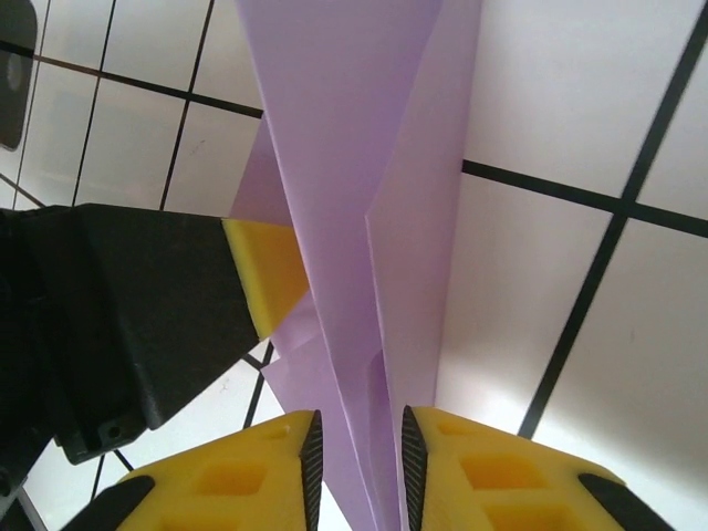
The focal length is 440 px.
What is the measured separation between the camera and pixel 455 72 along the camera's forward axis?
0.13 m

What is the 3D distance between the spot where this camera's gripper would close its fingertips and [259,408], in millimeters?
103

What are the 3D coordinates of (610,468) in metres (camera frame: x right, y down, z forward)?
(0.066, 0.051, 0.112)

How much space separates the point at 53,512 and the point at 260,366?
230 mm

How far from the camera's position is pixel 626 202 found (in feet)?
0.37

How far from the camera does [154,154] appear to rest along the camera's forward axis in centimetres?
23.4

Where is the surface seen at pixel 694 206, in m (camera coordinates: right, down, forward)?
(0.082, -0.015, 0.104)

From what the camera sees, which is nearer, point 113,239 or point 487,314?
point 113,239

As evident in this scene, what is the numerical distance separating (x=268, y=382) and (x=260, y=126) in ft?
0.36

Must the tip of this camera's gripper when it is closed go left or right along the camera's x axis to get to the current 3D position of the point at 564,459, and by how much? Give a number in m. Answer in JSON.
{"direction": "right", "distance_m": 0.030}

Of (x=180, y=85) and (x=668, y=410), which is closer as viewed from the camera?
(x=668, y=410)

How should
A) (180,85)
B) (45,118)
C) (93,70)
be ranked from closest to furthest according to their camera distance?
(180,85) < (93,70) < (45,118)

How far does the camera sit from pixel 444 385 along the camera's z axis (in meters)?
0.14

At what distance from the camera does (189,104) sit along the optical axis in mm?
218

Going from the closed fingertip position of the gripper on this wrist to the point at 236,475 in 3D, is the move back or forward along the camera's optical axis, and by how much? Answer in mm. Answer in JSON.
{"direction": "back", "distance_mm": 21}

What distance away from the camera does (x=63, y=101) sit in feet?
0.99

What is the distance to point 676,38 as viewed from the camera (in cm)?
10.7

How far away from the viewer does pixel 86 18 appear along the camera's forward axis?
285 millimetres

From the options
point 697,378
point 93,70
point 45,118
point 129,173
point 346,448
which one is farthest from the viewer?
point 45,118

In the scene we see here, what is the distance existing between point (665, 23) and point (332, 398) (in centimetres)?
14.8

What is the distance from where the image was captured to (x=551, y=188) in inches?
4.80

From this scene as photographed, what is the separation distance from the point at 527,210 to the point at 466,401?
60 mm

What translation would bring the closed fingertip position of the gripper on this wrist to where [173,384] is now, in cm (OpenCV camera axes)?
(-4.9, -0.5, 2.0)

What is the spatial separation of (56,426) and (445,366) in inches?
4.22

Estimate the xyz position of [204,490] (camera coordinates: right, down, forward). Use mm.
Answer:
(-23, 34, 67)

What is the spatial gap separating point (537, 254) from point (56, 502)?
1.113 ft
